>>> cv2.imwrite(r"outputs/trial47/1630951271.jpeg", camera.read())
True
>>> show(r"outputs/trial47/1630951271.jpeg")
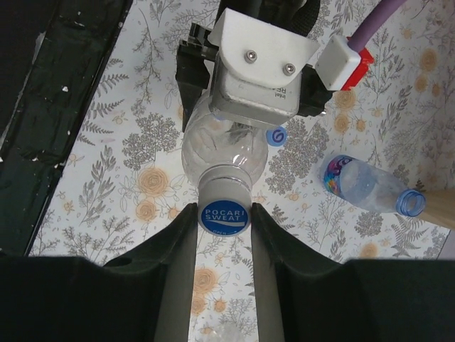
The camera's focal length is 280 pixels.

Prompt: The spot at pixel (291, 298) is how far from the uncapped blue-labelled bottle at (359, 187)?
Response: 0.354 m

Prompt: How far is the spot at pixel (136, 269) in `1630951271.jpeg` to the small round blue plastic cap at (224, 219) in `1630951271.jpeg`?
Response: 0.080 m

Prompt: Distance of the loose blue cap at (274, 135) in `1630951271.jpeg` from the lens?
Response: 0.413 m

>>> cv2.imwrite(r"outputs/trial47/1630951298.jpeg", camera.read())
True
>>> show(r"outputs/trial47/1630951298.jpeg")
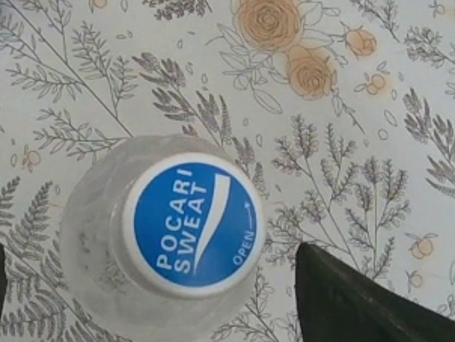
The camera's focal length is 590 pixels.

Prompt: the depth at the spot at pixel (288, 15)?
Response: 0.363 m

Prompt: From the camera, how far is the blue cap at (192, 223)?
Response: 0.115 m

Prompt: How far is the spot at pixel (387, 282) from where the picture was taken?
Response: 0.348 m

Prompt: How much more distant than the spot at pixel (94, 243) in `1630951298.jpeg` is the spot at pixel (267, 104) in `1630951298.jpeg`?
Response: 0.203 m

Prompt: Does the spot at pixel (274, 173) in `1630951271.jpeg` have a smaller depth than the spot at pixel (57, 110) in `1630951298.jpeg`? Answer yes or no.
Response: No

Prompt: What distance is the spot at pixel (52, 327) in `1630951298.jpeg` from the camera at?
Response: 0.306 m

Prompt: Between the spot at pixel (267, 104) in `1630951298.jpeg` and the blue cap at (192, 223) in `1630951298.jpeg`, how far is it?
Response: 0.243 m

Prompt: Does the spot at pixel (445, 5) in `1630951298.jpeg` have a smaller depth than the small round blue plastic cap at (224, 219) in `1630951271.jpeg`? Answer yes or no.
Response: No

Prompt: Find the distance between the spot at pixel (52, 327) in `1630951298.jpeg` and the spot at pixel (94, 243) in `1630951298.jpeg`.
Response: 0.181 m

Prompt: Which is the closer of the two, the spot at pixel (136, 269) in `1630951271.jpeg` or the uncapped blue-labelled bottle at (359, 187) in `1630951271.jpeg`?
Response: The spot at pixel (136, 269) in `1630951271.jpeg`

